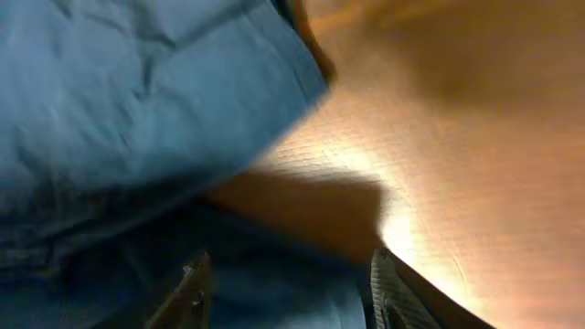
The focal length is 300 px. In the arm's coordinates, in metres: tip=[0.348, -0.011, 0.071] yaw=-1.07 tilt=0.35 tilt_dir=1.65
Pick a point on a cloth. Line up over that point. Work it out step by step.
Cloth: pixel (155, 88)
Spot straight below the gripper: (336, 184)
Gap right in the picture ≈ -0.116 m
Gap up in the picture ≈ 0.052 m
Picture right, in the arm's axes = (cos(yaw), sin(yaw)) = (cos(-1.07), sin(-1.07)) = (0.480, -0.877)
Picture up, in the arm's axes = (-sin(yaw), cos(yaw)) = (0.877, 0.480)
Move = gap right × picture right + gap up × picture up = -0.116 × (0.480, -0.877) + 0.052 × (0.877, 0.480) = (-0.010, 0.127) m
Target = tip + move = (0.348, -0.011) + (-0.010, 0.127) = (0.338, 0.116) m
Distance to move = √((-0.010)² + 0.127²) = 0.127 m
Lined up before the move (within 0.02 m)? 0.127 ≥ 0.02, so no
